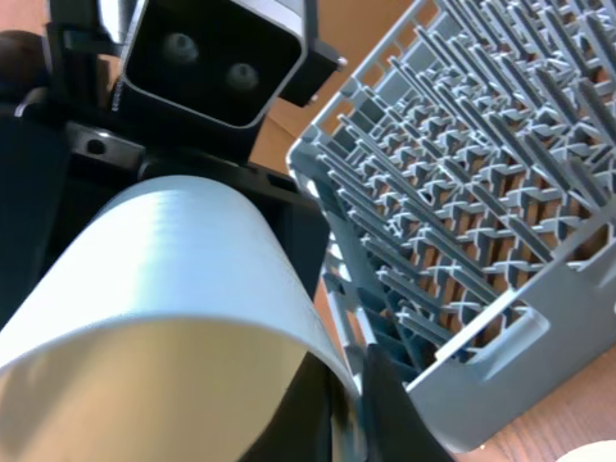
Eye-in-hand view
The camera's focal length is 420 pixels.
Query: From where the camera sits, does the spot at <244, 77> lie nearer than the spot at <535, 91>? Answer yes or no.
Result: Yes.
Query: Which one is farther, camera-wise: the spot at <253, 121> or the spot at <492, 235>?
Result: It's the spot at <492, 235>.
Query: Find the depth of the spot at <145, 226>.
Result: Close to 98 millimeters.
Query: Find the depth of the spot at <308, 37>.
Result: Approximately 124 millimeters.
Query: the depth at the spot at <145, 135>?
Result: Approximately 148 millimeters.
